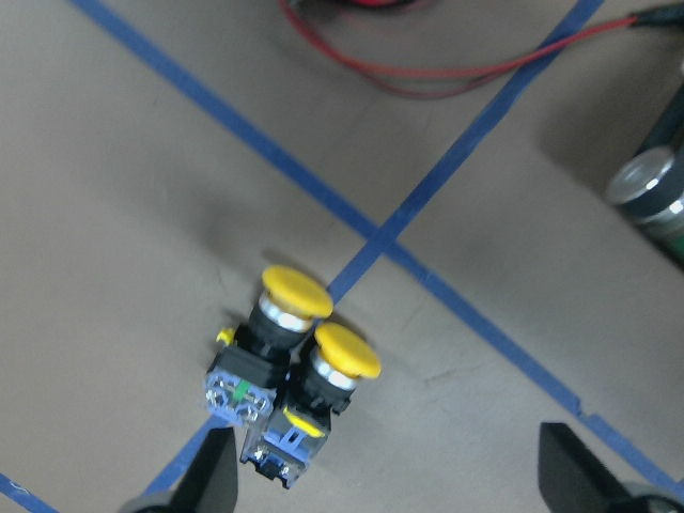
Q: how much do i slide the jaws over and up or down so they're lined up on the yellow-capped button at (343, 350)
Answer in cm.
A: 1.4 centimeters to the left / 0.5 centimeters up
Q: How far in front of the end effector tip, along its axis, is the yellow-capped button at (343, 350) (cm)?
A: 7.8 centimeters
